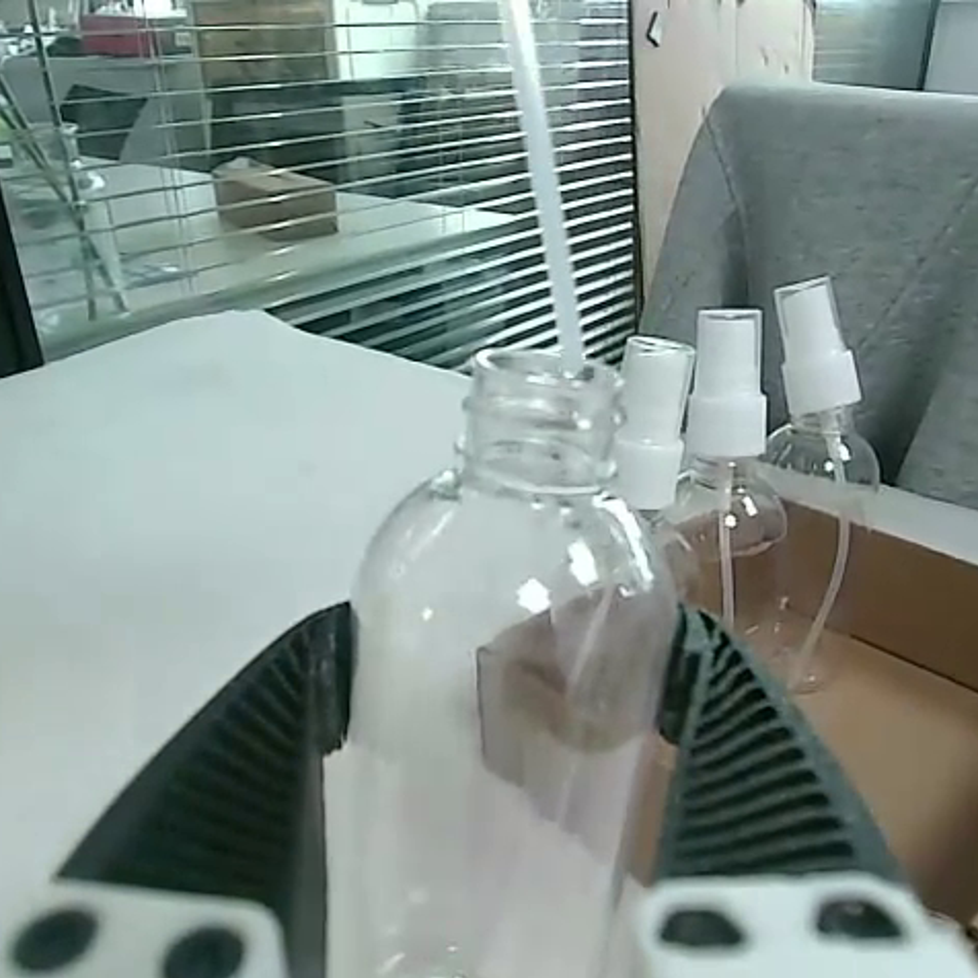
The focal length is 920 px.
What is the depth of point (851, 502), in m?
0.30
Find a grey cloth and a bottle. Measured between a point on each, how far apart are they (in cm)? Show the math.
Grey cloth: at (976, 227), depth ≈ 42.5 cm
Bottle: at (516, 605), depth ≈ 11.6 cm
Difference across the image ≈ 25.1 cm
Depth difference = 42.5 - 11.6 = 30.9 cm
Straight-line distance = sqrt(difference across the image^2 + depth difference^2) = sqrt(25.1^2 + 30.9^2) = 39.8 cm
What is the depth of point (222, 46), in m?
0.81
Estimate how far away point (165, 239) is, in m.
0.80
